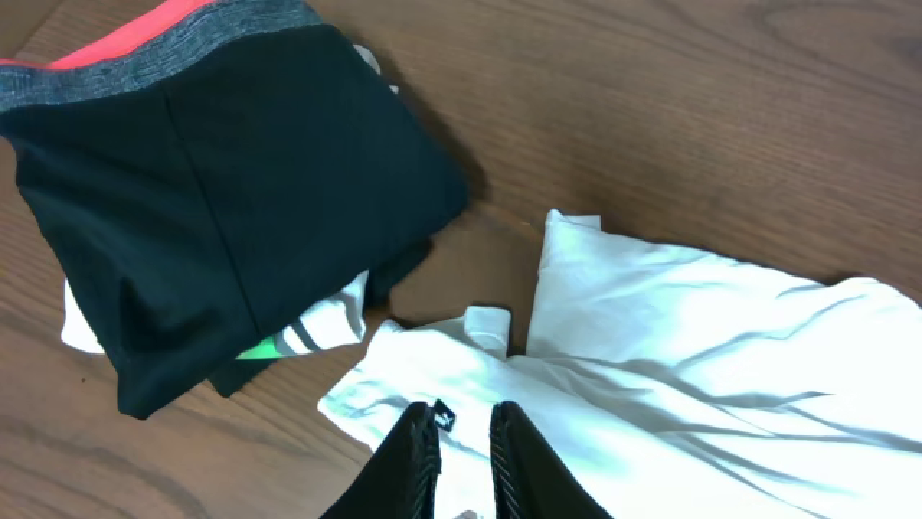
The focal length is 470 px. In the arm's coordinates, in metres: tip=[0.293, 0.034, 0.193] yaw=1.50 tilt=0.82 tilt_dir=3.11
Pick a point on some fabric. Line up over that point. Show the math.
Fabric: at (248, 179)
Spot straight below the gripper: (476, 435)
Offset right in the image ≈ -0.114 m
Offset up in the image ≈ 0.119 m
Image right, in the arm's axes = (cos(yaw), sin(yaw)) = (cos(1.50), sin(1.50)) = (0.071, 0.997)
Image up, in the arm's axes = (-sin(yaw), cos(yaw)) = (-0.997, 0.071)
Move = offset right * image right + offset up * image up = -0.114 * (0.071, 0.997) + 0.119 * (-0.997, 0.071) = (-0.127, -0.105) m
Goal = tip + move = (0.293, 0.034) + (-0.127, -0.105) = (0.166, -0.071) m
Distance to move = sqrt((-0.127)^2 + (-0.105)^2) = 0.165 m
Lined up to begin with (within 0.02 m)? 0.165 >= 0.02, so no
